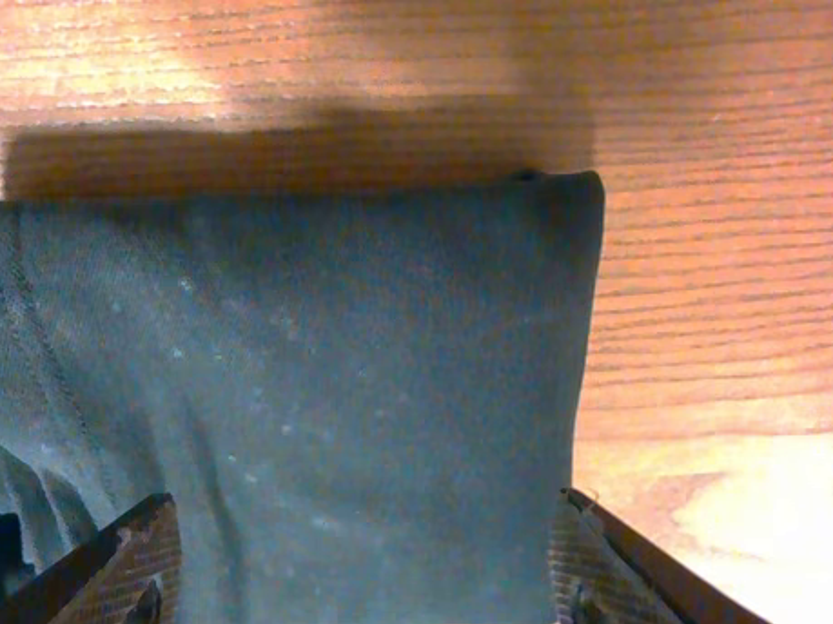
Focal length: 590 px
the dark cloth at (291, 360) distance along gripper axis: 6 cm.
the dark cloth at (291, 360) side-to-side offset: Left by 2 cm.
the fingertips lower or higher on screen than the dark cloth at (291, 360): Lower.
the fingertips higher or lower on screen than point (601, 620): Higher.
